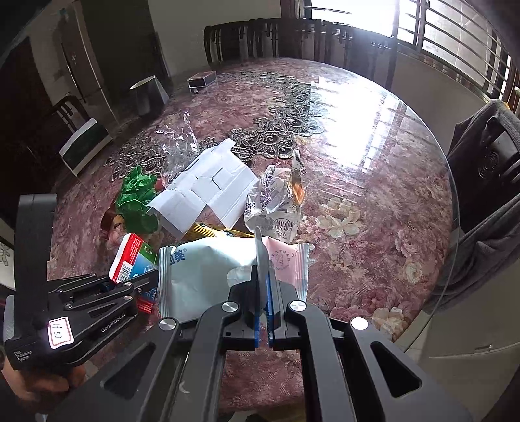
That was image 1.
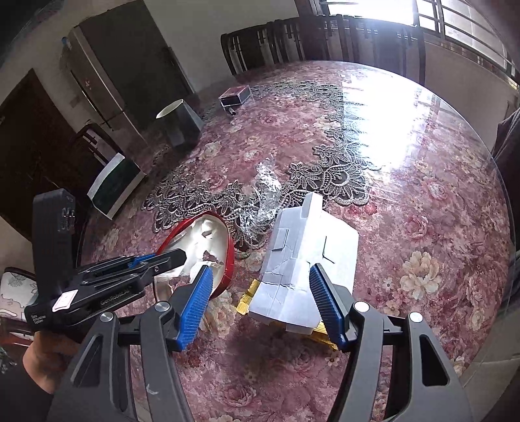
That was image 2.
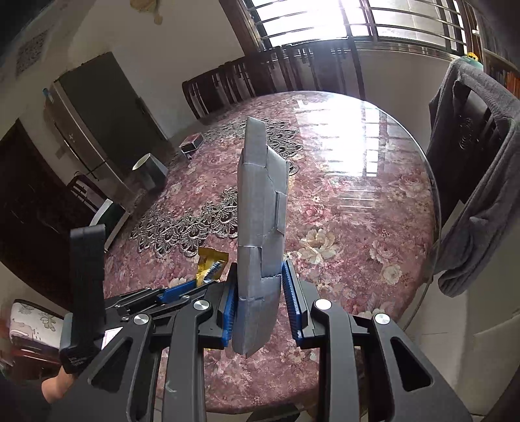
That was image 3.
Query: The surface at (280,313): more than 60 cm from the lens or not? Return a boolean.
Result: False
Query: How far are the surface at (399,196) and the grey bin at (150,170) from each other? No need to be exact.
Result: 62 cm.
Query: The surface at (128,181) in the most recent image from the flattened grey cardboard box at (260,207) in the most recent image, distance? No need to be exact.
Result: 96 cm.
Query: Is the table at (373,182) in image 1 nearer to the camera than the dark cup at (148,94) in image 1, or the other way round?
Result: The table.
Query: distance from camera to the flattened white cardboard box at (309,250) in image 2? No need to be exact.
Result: 18 cm.
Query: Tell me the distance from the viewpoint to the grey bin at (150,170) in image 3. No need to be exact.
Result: 52 cm.
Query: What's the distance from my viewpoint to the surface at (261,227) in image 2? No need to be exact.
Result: 27 cm.
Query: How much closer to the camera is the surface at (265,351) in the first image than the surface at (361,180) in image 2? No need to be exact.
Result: 10 cm.
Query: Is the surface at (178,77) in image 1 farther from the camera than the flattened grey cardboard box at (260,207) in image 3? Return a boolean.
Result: True
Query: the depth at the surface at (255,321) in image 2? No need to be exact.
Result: 21 cm.
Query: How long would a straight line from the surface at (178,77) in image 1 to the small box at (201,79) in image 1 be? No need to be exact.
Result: 31 cm.
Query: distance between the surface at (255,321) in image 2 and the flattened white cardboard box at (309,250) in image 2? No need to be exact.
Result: 11 cm.
